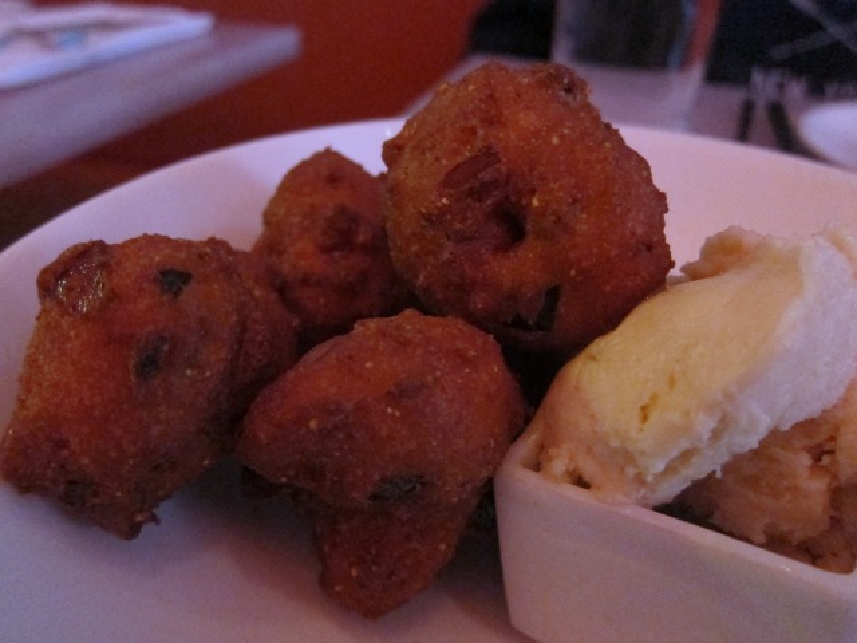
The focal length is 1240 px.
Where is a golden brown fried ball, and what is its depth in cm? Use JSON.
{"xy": [387, 448], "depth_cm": 18.2}
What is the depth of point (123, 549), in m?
0.201
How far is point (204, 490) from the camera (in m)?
0.223
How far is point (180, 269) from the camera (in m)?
0.191
